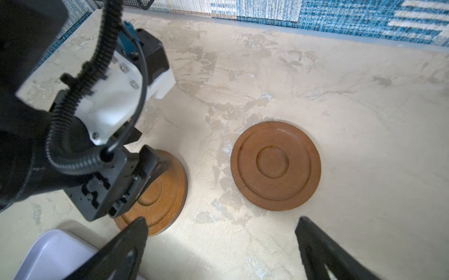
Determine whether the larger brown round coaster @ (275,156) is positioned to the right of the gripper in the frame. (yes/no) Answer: Yes.
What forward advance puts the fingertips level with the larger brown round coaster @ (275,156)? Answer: 0.113 m.
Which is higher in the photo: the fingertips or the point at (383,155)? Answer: The point at (383,155).
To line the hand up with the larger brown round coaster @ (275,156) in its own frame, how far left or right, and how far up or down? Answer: 0.072 m right, 0.027 m down.
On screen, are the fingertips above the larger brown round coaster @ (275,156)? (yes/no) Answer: No.
